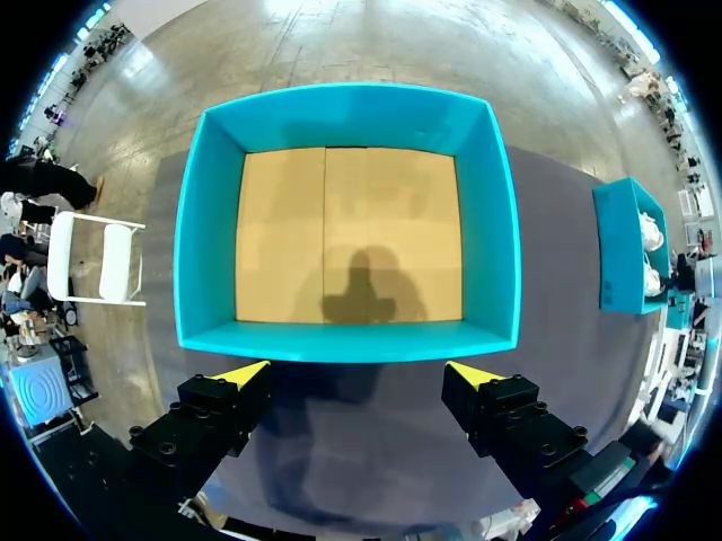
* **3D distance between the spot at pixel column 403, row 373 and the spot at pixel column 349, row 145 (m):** 0.368
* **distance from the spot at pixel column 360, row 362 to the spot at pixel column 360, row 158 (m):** 0.295
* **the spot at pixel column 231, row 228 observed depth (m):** 0.326
